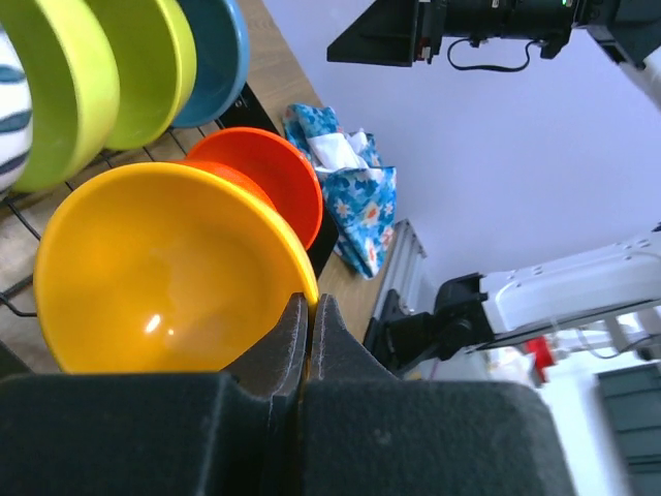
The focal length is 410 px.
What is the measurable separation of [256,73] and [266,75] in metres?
0.026

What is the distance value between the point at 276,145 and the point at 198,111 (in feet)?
0.256

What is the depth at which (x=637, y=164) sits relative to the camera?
0.632 meters

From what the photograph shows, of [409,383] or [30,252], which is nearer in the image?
[409,383]

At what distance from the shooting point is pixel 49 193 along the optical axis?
24.5 centimetres

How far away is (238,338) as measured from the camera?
0.180 meters

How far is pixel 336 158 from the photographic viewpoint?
53.6 centimetres

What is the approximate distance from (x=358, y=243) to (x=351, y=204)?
0.170ft

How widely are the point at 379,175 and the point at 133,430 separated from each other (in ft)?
1.490

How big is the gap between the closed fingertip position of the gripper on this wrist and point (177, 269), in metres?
0.070

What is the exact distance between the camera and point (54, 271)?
0.489 ft

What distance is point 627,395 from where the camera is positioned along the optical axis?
2.061 m

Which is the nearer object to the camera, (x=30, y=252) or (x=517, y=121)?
(x=30, y=252)

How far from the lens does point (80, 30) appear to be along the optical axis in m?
0.167

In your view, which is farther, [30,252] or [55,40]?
[30,252]

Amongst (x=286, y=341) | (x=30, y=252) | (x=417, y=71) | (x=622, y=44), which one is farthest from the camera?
(x=417, y=71)

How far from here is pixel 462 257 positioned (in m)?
0.812

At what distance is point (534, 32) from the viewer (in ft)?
1.123

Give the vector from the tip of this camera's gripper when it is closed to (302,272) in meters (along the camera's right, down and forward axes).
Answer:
(-0.004, -0.012, -0.012)

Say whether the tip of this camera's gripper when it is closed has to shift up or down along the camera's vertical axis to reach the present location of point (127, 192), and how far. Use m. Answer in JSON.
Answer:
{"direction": "up", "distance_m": 0.040}

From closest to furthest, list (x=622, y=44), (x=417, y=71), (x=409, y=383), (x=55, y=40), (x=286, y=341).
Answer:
(x=409, y=383), (x=286, y=341), (x=55, y=40), (x=622, y=44), (x=417, y=71)

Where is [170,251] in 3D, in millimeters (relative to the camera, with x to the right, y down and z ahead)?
(-70, -1, 174)

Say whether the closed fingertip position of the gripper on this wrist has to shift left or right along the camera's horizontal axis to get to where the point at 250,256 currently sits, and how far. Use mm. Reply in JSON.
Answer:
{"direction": "left", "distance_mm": 29}

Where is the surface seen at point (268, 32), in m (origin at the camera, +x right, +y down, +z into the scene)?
(-0.098, -0.332, 0.606)

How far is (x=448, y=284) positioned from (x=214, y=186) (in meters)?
0.431

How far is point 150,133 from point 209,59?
0.093 meters

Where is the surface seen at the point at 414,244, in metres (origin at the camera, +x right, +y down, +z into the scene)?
(0.163, -0.017, 0.812)
